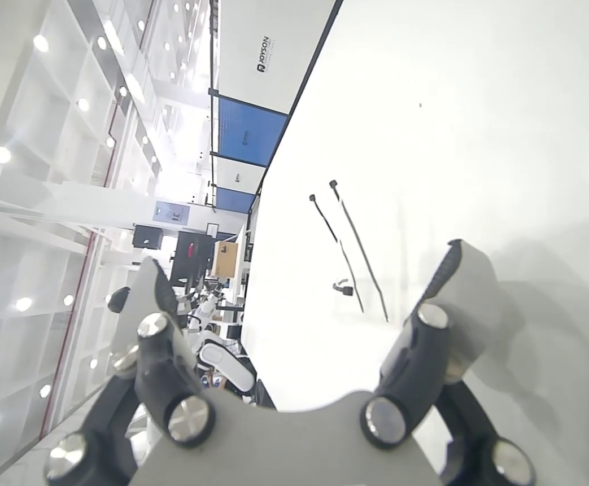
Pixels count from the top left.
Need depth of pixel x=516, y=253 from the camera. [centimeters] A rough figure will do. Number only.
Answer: 10
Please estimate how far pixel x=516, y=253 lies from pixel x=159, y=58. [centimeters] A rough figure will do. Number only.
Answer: 970
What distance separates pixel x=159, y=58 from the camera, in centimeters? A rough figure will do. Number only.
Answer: 728
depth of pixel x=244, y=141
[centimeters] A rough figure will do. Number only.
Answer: 367
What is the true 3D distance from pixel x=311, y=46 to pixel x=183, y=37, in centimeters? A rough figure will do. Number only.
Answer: 715
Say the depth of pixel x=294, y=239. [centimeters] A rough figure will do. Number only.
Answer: 43
